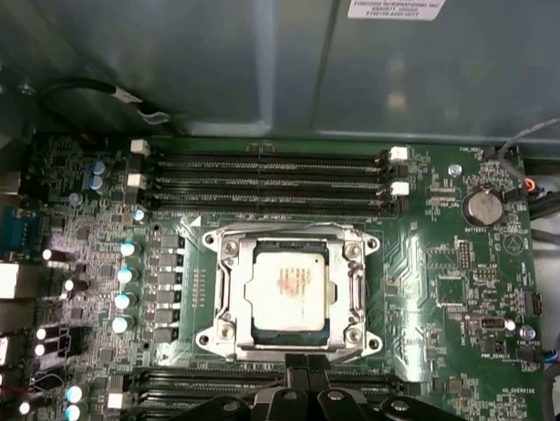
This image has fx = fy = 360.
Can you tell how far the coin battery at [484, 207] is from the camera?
0.209 m.
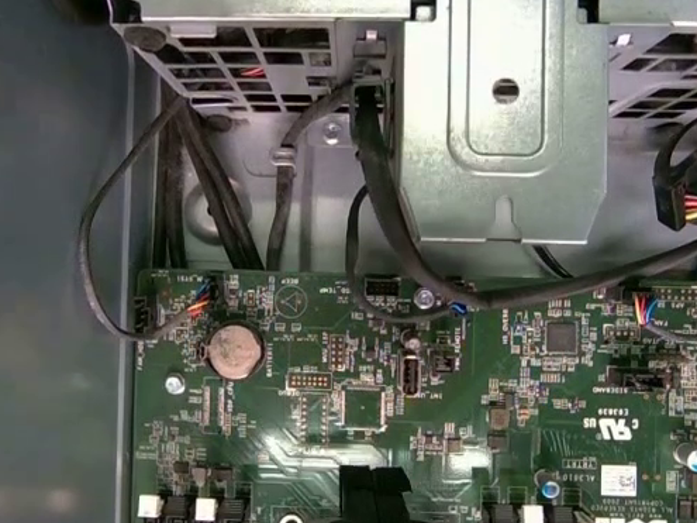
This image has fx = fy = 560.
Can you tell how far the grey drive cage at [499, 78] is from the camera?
0.131 m.
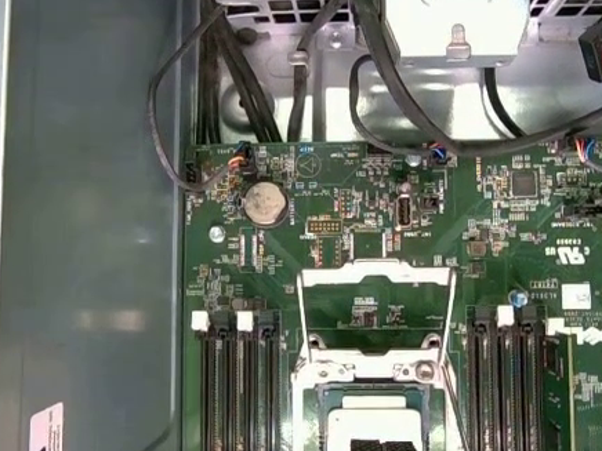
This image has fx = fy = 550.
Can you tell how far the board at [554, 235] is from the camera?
0.249 m.
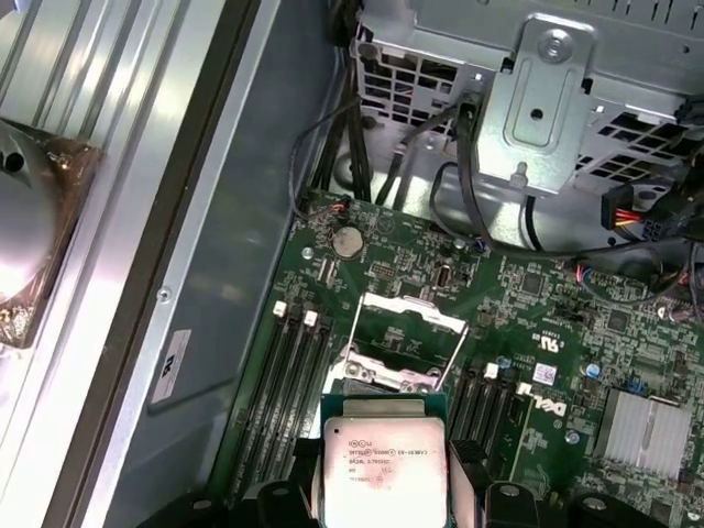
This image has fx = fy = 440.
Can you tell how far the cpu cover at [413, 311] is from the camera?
0.284 m.
